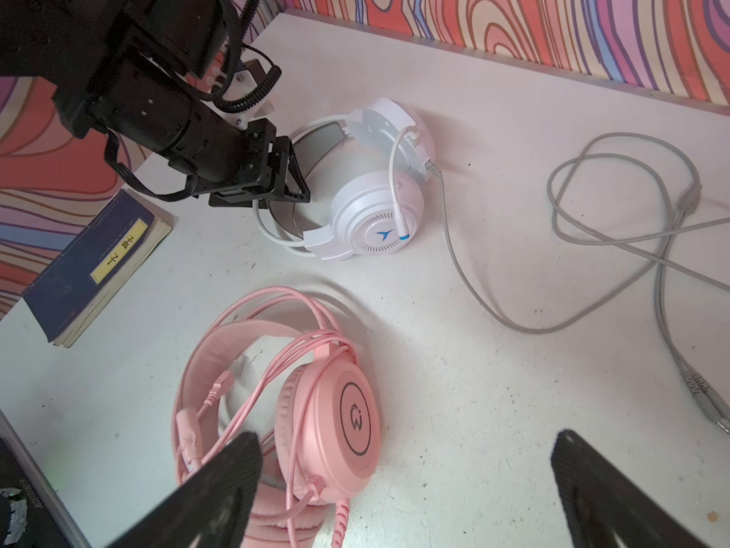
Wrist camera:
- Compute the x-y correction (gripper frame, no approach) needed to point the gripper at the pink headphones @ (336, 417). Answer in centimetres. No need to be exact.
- 5 cm left, 10 cm down
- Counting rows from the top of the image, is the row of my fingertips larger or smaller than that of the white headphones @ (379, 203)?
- Larger
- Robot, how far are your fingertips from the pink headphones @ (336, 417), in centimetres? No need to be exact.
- Roughly 14 cm
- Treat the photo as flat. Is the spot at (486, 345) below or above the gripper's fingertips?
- Above
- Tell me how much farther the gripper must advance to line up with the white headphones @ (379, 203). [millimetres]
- Roughly 213 mm
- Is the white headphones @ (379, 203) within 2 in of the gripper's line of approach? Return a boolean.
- True
